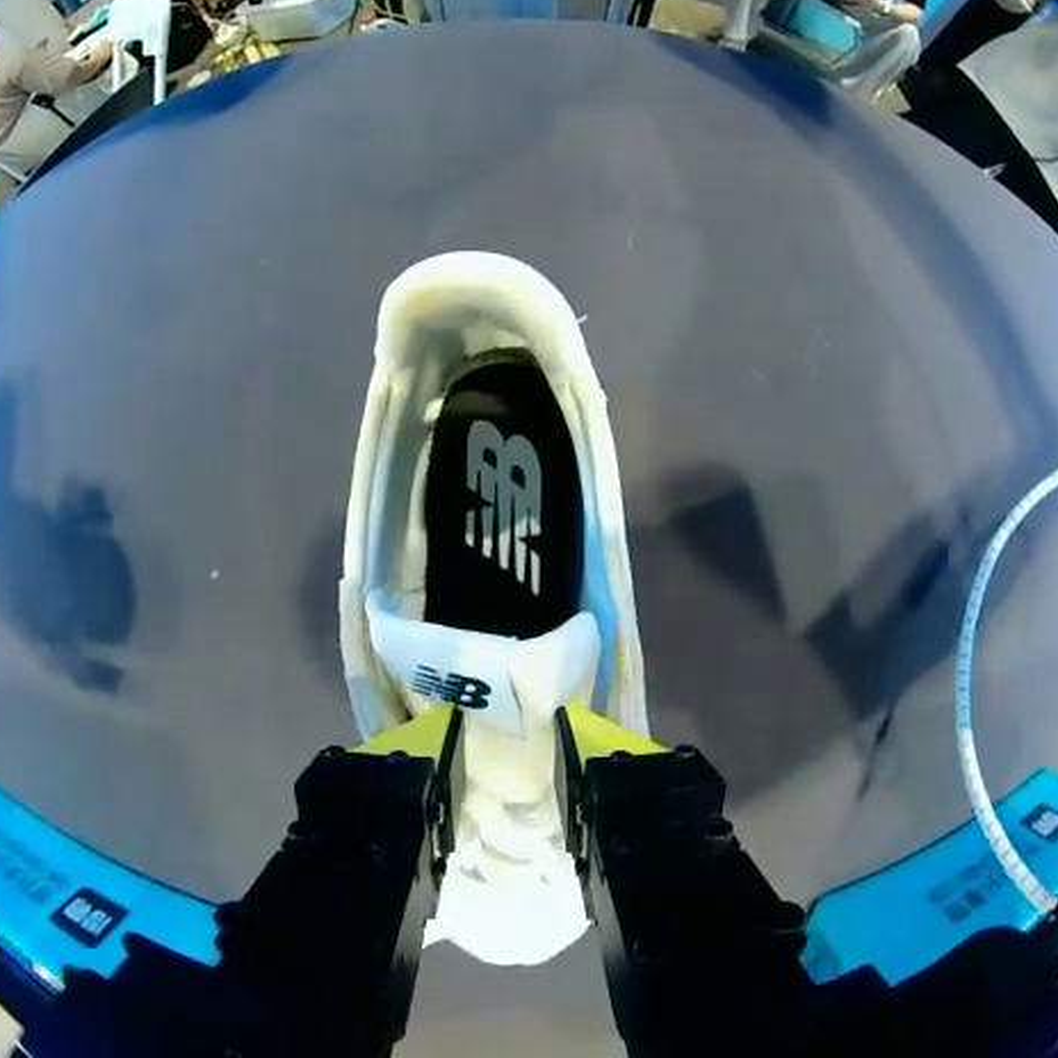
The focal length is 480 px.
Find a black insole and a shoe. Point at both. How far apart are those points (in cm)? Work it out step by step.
Black insole: pixel (502, 489), depth ≈ 16.2 cm
Shoe: pixel (486, 603), depth ≈ 16.6 cm
Gap across the image ≈ 4.0 cm
Depth gap = 16.6 − 16.2 = 0.4 cm
Distance = √(gap across the image² + depth gap²) = √(4.0² + 0.4²) = 4.0 cm
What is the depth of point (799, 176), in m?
0.209
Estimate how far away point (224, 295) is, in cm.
21.0
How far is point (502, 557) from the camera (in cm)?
16.4
